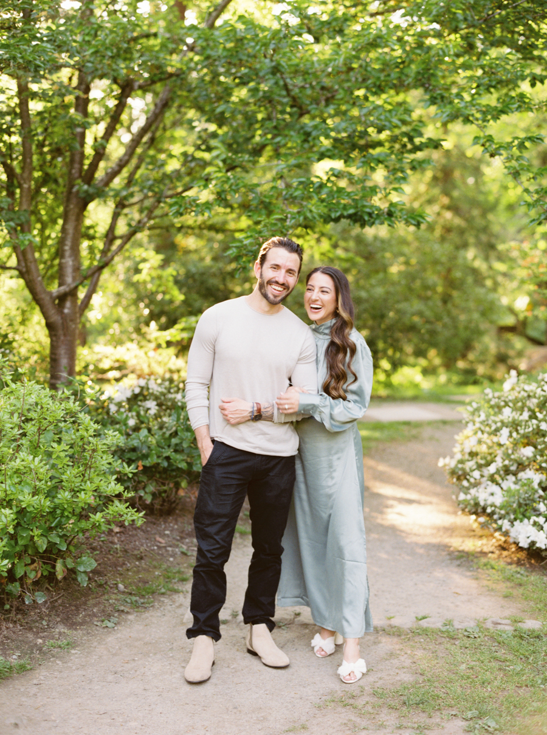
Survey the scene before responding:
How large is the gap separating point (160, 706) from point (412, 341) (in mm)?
9609

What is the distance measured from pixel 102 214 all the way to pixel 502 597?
25.2 ft

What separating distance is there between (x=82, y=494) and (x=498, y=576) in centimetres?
285

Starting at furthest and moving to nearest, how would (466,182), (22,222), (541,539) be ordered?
(466,182) → (22,222) → (541,539)

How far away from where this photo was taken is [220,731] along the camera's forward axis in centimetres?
253

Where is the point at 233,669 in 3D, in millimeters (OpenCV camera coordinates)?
(-198, 1504, 3047)

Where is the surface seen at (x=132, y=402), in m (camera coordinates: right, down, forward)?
(-1.21, 0.30, 5.25)

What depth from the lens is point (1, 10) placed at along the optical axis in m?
4.02

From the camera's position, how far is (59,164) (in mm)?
5984

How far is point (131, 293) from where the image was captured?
379 inches

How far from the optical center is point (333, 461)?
10.2 ft

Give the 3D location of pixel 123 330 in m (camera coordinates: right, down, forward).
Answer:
(-2.24, -0.55, 9.14)

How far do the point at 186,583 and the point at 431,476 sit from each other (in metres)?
3.79

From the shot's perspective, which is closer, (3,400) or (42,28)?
(3,400)

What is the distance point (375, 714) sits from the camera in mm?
2635

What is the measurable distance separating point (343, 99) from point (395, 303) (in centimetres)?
627

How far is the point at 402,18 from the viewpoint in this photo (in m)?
5.01

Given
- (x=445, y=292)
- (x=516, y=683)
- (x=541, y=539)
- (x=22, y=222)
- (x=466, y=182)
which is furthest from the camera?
(x=466, y=182)

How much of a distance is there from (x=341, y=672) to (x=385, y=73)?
4446 mm

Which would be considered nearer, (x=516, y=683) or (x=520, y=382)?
(x=516, y=683)

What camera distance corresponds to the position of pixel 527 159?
4.81 m

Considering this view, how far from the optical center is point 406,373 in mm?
18328

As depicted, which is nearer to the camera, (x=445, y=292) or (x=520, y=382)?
(x=520, y=382)
